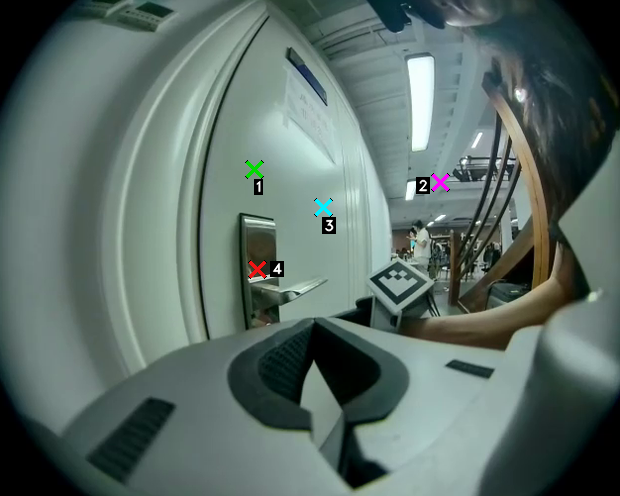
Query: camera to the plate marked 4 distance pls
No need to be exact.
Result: 23 cm
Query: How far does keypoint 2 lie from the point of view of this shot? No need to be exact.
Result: 251 cm
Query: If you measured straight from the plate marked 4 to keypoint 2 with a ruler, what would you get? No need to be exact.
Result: 402 cm
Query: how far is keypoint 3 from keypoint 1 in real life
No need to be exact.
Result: 26 cm
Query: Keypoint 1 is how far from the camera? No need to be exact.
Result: 24 cm
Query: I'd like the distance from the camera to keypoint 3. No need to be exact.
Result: 46 cm
